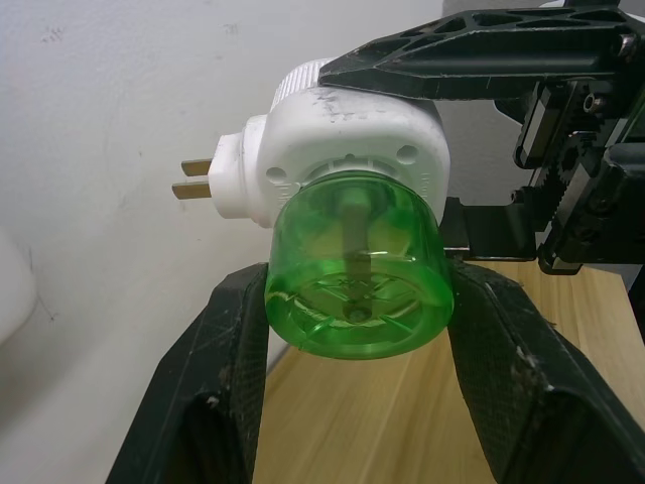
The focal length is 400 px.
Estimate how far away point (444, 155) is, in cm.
8.8
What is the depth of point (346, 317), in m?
0.08
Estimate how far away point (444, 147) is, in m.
0.09
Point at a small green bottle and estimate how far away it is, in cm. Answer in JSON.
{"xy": [359, 289], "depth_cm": 7.9}
